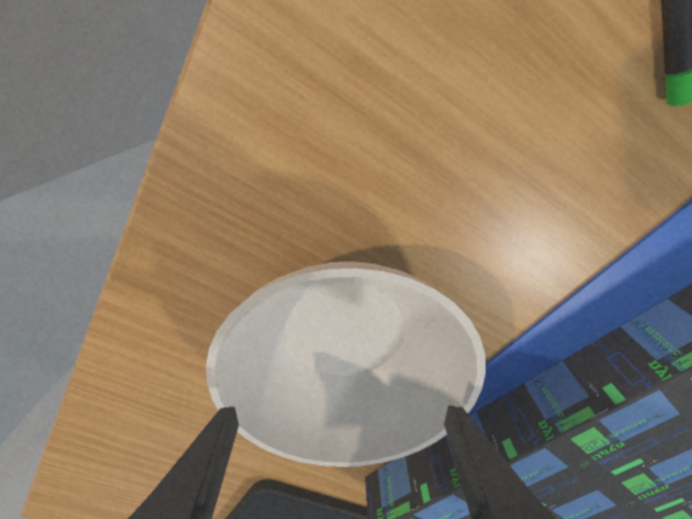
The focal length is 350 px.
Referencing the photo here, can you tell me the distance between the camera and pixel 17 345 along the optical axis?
1.385 m

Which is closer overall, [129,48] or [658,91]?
[658,91]

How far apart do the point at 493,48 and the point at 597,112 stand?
0.142 ft

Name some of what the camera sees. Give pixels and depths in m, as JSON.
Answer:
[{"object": "bowl", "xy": [346, 365], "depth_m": 0.165}, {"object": "box", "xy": [601, 441], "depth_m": 0.152}]

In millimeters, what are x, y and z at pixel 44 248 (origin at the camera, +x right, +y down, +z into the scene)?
(-1022, -37, 1179)

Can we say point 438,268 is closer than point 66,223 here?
Yes

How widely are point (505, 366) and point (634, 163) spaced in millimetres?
102

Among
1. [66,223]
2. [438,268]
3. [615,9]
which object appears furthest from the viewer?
[66,223]

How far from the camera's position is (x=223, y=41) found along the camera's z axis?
104 millimetres

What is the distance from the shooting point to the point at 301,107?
113 millimetres

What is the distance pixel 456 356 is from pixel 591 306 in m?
0.069

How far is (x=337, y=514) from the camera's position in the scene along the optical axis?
22.3cm

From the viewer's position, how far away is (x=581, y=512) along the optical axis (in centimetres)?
18.1

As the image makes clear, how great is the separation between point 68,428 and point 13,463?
0.665 ft

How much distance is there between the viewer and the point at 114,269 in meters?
0.141

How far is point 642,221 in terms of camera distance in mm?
136

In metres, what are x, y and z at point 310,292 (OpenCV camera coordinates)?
(-0.015, 0.014, 0.144)

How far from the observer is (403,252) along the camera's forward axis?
0.140 meters
